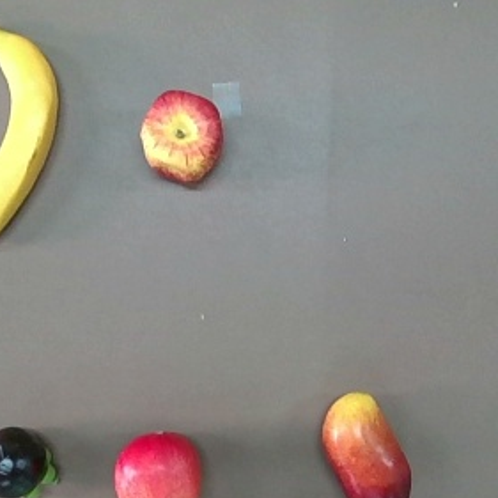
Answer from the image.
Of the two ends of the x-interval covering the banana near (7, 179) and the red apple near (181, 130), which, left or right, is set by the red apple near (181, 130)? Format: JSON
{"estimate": "right"}

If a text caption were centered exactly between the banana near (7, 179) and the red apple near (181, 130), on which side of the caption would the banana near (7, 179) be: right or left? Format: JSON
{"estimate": "left"}

